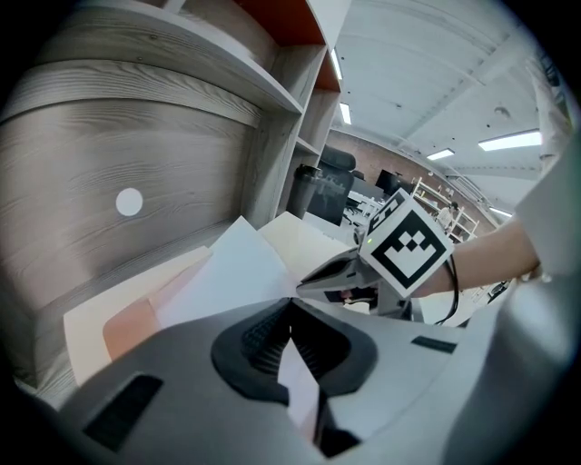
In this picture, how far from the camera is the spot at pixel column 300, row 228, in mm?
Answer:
It's roughly 404 mm from the lens.
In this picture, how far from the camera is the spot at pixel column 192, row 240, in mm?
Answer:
It's roughly 292 mm from the lens.
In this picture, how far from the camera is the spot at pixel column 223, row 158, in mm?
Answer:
It's roughly 296 mm from the lens.
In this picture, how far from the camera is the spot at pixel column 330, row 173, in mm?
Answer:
It's roughly 1040 mm from the lens.
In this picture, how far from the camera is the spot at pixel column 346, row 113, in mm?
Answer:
It's roughly 2602 mm from the lens.
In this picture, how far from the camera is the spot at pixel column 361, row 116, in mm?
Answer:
It's roughly 2933 mm from the lens.
